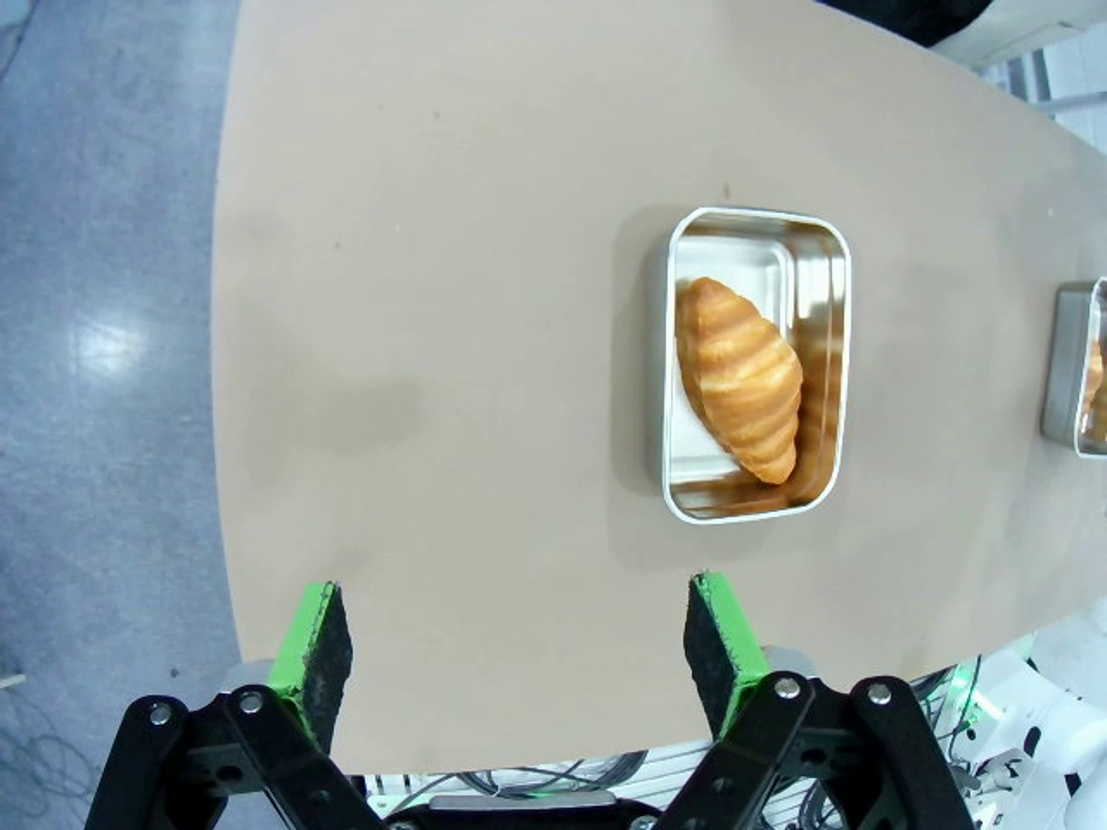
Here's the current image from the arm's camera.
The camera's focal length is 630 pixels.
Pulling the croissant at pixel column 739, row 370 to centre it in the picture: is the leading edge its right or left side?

Left

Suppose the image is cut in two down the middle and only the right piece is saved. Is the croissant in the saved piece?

Yes

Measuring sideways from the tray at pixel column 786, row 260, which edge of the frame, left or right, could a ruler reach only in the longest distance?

Left

